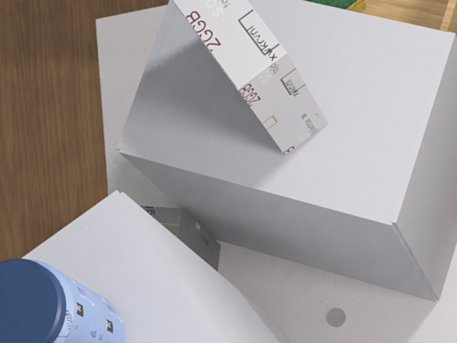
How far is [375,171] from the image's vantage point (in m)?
1.438

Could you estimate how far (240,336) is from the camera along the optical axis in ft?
4.402

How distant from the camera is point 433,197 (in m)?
1.569

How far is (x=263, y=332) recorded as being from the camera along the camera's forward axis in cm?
155.9

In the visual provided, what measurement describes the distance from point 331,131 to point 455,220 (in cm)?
34.6

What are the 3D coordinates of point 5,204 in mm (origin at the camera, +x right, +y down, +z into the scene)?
(-464, 69, 2927)

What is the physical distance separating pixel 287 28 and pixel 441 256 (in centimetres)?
38.4

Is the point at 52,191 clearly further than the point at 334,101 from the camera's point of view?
Yes

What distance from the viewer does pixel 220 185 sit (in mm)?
1510

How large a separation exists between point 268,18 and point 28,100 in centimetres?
153.9

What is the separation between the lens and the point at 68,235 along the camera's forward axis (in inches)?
48.67

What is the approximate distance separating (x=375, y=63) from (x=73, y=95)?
1564mm

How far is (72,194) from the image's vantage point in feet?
9.499

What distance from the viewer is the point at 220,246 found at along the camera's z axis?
187.2 cm

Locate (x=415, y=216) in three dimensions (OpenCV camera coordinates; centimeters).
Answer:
(19.9, 4.8, 150.2)

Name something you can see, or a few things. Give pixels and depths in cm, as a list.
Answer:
- coin (335, 317): 180.8 cm

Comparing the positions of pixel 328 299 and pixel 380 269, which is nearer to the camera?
pixel 380 269

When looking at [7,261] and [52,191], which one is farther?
[52,191]
